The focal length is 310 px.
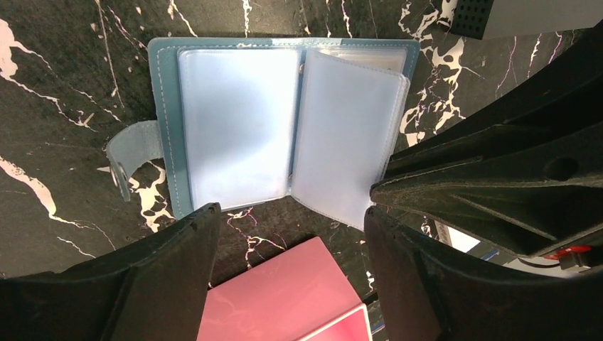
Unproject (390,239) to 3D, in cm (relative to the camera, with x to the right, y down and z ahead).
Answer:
(3.3, 2.4, 10.9)

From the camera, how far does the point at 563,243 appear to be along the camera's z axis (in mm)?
125

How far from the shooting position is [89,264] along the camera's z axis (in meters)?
0.076

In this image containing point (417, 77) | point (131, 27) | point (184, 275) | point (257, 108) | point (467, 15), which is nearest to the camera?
point (184, 275)

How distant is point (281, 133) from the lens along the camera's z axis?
17.9 centimetres

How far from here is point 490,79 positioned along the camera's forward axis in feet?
0.799

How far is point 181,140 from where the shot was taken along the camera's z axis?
0.525 ft

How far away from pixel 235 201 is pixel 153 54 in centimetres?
9.4

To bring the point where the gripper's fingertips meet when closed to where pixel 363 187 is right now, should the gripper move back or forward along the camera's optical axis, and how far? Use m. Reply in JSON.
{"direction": "forward", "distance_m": 0.020}

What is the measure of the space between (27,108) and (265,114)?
4.23 inches

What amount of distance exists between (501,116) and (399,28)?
3.59 inches

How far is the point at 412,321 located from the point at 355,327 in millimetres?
194

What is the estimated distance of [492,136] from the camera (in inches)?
5.07

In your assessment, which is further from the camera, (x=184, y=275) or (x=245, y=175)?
(x=245, y=175)

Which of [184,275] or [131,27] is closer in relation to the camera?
[184,275]

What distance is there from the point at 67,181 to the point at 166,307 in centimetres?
11.0

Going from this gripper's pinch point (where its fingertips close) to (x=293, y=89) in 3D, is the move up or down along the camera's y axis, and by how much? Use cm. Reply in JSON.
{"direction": "up", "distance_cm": 6.4}

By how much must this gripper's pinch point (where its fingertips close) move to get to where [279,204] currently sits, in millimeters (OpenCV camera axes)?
(-10, 5, 74)

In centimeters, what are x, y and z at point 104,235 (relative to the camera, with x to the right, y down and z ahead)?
(-11.4, 3.7, 18.1)

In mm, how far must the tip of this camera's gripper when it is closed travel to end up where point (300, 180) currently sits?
50

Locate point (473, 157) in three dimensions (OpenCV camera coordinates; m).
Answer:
(0.079, -0.007, 0.137)

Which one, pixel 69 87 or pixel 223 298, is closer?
pixel 69 87

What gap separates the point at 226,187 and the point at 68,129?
83mm

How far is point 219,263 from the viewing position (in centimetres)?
23.1

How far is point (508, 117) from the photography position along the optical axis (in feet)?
0.402

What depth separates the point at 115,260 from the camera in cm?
7.9

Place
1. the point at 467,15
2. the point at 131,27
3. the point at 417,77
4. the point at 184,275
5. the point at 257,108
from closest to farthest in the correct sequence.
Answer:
1. the point at 184,275
2. the point at 131,27
3. the point at 257,108
4. the point at 467,15
5. the point at 417,77
